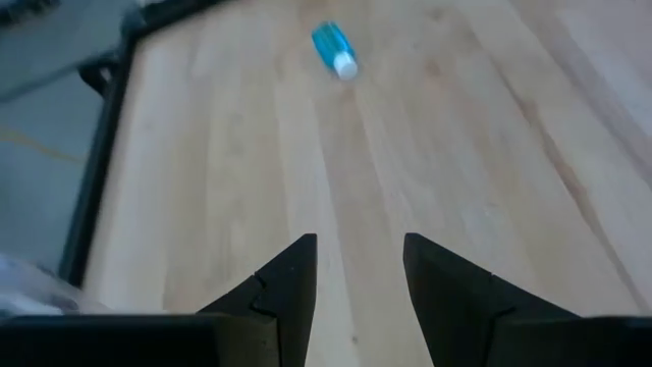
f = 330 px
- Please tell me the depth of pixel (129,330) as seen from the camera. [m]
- Roughly 0.04 metres.
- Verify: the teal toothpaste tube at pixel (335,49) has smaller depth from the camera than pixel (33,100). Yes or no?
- Yes.
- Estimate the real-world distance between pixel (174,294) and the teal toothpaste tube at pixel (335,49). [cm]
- Roughly 31 centimetres.
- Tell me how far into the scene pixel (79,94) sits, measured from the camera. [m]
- Roughly 2.21 metres.
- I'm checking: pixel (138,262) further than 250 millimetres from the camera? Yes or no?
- Yes.
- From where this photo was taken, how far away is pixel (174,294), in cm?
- Roughly 32 centimetres.
